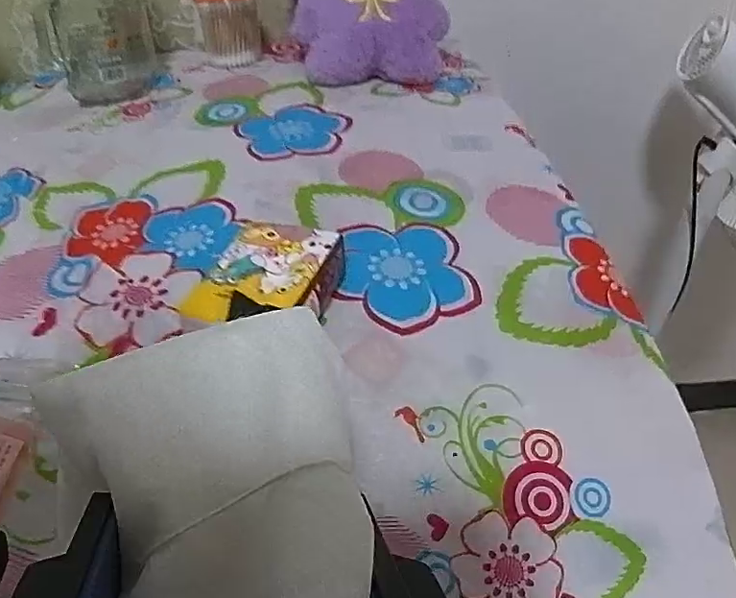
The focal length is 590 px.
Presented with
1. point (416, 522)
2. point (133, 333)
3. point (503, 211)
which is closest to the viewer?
point (416, 522)

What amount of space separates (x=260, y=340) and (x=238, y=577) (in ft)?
0.170

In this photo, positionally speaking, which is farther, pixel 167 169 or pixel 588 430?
pixel 167 169

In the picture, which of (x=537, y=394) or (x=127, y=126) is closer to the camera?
(x=537, y=394)

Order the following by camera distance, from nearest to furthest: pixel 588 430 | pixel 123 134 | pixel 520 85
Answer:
pixel 588 430, pixel 123 134, pixel 520 85

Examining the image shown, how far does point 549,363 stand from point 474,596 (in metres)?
0.114

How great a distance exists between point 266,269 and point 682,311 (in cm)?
92.5

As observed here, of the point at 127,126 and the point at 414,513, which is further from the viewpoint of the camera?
the point at 127,126

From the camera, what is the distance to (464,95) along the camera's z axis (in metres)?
0.480

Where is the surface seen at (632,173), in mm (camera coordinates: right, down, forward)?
(373, -176, 750)

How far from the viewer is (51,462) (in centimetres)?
13.3

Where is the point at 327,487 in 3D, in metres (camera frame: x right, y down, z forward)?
(-0.006, 0.030, 0.092)

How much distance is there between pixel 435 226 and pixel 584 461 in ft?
0.520

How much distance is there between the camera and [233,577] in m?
0.086

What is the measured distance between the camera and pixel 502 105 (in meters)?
0.467

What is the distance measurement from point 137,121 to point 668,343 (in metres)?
0.955

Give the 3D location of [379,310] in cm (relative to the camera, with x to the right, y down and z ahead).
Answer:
(0.5, 0.5, 27.5)

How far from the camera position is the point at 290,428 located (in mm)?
111

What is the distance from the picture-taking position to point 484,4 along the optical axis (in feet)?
1.947

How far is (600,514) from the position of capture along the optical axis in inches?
7.88

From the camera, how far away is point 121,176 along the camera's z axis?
0.371 m

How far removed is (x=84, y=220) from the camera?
0.332m

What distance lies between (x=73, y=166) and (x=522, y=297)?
320mm
